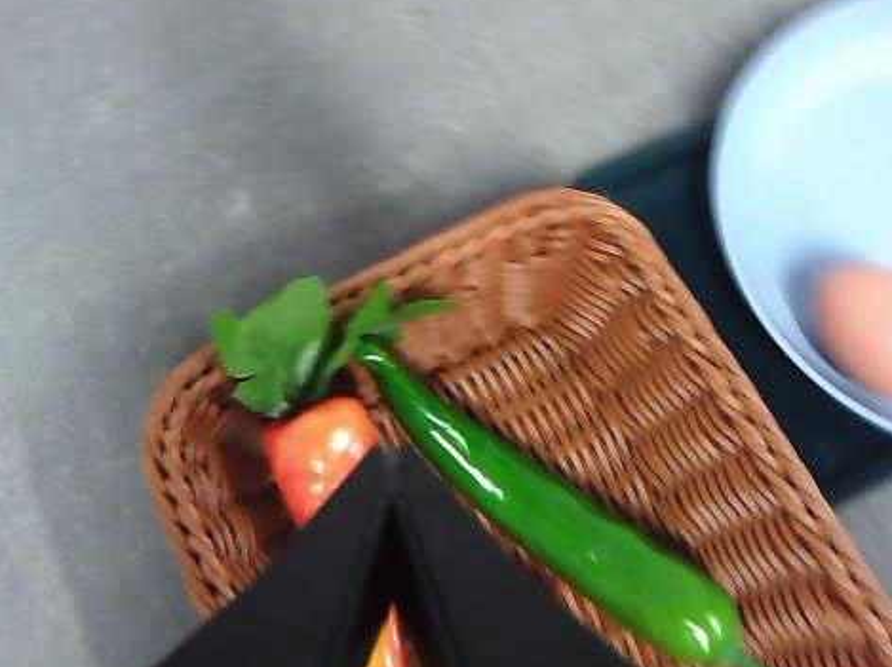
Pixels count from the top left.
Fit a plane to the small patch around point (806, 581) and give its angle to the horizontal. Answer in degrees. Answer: 58°.
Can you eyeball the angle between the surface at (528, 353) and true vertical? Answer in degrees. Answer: 87°.
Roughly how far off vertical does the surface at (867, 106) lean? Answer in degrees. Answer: 85°.
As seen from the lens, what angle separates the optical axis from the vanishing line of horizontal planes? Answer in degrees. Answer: 76°.
